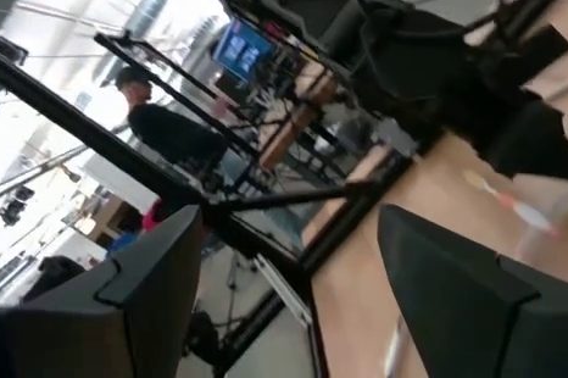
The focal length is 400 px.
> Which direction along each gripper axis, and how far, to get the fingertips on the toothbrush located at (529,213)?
25.2 centimeters to the right, 13.0 centimeters down and 24.1 centimeters forward
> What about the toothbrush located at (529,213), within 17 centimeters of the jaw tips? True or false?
false
